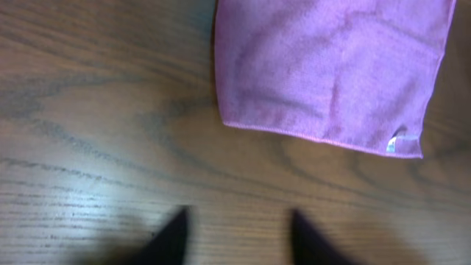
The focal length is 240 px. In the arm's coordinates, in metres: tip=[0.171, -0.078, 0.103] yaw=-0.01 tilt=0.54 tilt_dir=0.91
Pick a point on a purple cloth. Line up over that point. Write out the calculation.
Purple cloth: at (327, 62)
Spot straight below the gripper: (190, 167)
Gap right in the picture: about 0.133 m
Gap up in the picture: about 0.098 m
Picture right, in the arm's axes = (cos(yaw), sin(yaw)) = (cos(-0.01), sin(-0.01)) = (1.000, -0.010)
Picture up, in the arm's axes = (-sin(yaw), cos(yaw)) = (0.010, 1.000)
Move = gap right * picture right + gap up * picture up = 0.133 * (1.000, -0.010) + 0.098 * (0.010, 1.000) = (0.134, 0.097) m
Goal = tip + move = (0.171, -0.078) + (0.134, 0.097) = (0.305, 0.019) m
Distance to move = sqrt(0.134^2 + 0.097^2) = 0.165 m
Lined up already (within 0.02 m)? 0.165 >= 0.02, so no
